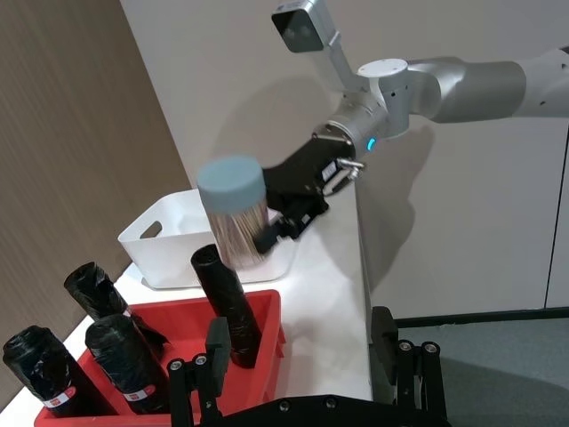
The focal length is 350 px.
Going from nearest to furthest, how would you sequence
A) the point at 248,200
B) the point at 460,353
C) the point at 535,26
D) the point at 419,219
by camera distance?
the point at 248,200
the point at 535,26
the point at 419,219
the point at 460,353

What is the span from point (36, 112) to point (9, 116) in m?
0.054

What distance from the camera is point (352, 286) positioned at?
547 millimetres

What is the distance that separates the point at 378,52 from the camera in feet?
2.870

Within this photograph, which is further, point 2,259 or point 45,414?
point 2,259

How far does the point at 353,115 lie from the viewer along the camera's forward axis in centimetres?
36.8

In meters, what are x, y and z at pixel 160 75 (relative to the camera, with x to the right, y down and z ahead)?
(-0.345, -0.367, 0.952)

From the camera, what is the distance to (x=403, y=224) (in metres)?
1.078

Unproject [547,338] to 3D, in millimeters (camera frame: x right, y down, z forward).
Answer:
(866, 428, 1153)

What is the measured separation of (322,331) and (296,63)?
691 millimetres

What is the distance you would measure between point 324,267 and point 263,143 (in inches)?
20.21

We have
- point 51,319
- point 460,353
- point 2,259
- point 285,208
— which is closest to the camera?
point 285,208

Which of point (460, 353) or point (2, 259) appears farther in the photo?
point (460, 353)

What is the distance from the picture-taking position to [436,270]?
3.752 feet

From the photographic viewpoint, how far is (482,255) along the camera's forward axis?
110.3 cm

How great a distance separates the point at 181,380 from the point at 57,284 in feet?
1.817

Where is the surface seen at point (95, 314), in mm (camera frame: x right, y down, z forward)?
(-229, 125, 416)

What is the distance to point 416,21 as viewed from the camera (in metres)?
0.835

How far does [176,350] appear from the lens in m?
0.491

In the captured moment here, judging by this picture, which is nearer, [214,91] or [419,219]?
[214,91]

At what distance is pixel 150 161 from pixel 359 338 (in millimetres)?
696

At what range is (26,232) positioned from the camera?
546 mm

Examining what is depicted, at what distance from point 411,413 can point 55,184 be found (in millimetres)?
673
